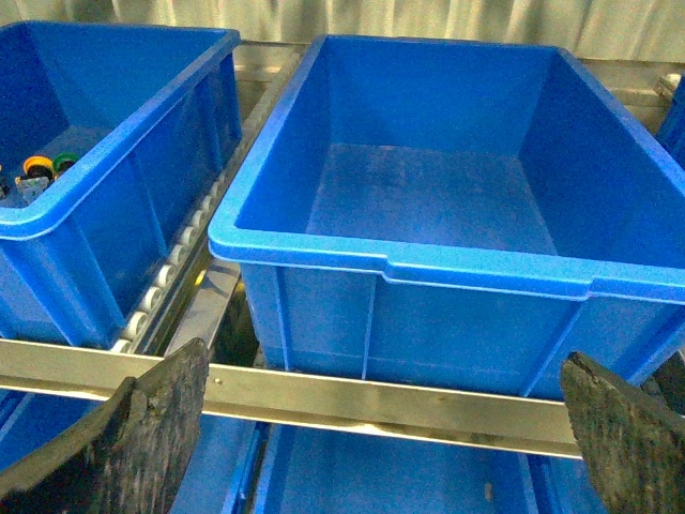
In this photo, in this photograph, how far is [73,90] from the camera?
69.9 cm

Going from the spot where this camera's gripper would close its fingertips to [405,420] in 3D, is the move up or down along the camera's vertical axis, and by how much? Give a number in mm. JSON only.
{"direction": "down", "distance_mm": 112}

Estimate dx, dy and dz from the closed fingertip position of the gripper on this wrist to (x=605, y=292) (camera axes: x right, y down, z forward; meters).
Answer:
(0.145, -0.004, 0.146)

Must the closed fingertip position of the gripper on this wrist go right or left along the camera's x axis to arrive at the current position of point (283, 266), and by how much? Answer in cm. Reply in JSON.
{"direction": "left", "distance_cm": 4.6}

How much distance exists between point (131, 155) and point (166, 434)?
1.246 ft

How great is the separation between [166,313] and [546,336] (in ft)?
1.12

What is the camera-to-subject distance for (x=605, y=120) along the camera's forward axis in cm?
43.7

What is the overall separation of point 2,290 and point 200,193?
27.7 centimetres

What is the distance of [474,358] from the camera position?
1.093 ft

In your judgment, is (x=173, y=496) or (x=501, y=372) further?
(x=501, y=372)

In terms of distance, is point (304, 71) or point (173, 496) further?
point (304, 71)

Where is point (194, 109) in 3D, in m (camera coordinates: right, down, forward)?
(-0.188, -0.195, 0.536)

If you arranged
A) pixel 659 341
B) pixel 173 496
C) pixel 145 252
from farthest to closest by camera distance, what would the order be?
1. pixel 145 252
2. pixel 659 341
3. pixel 173 496

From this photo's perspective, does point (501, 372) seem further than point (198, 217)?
No

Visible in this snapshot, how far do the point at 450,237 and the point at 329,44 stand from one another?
13.12 inches

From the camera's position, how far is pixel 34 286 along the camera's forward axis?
324 millimetres

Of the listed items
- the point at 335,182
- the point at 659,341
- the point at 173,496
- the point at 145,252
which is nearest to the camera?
the point at 173,496

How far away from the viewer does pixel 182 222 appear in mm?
538

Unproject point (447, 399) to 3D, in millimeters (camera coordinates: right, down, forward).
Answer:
(83, 108, 338)

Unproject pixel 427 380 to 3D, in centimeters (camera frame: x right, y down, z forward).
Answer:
(7.3, 10.0, 36.7)

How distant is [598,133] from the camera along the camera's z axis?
44.9 cm

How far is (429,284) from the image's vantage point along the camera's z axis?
0.25 metres

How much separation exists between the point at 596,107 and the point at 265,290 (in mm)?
410

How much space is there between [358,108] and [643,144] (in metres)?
0.41

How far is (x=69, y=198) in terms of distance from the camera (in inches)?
11.93

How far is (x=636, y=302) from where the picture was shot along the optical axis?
0.27m

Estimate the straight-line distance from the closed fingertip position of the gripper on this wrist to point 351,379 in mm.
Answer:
253
